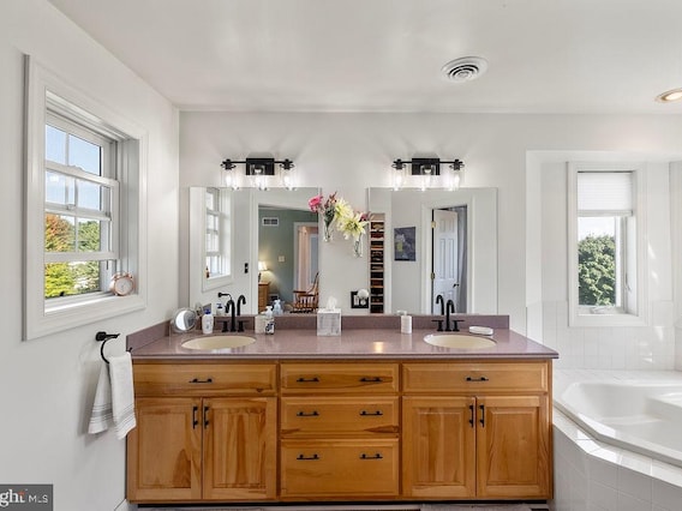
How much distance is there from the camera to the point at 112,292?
194 centimetres

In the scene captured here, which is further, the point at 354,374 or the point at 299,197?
the point at 299,197

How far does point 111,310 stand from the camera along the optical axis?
181 centimetres

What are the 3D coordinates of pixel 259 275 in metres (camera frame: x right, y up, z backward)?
(-0.56, -0.14, -2.51)

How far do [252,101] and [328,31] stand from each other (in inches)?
35.7

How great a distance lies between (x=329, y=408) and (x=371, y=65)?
1829 mm

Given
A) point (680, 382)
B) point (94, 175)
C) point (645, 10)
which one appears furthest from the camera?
point (680, 382)

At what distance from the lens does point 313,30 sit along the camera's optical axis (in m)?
1.62

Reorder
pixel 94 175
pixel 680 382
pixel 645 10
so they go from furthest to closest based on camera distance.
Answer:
pixel 680 382 → pixel 94 175 → pixel 645 10

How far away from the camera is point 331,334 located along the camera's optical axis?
2.30 m

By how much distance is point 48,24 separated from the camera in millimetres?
1480

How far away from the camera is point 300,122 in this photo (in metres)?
2.50

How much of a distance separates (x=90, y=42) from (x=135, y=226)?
2.93 ft

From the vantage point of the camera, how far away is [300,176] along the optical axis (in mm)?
2532

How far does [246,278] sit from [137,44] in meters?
1.44

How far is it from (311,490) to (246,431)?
0.46 metres

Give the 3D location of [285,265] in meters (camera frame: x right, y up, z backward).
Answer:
(-0.39, -0.07, -2.52)

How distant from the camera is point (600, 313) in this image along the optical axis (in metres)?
2.72

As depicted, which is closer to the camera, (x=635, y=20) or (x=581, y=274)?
(x=635, y=20)

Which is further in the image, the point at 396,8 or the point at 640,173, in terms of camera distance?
the point at 640,173

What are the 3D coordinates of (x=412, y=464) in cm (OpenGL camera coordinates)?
(38, -110, -187)

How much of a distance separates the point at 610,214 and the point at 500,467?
2088 millimetres

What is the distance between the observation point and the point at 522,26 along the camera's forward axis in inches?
60.9
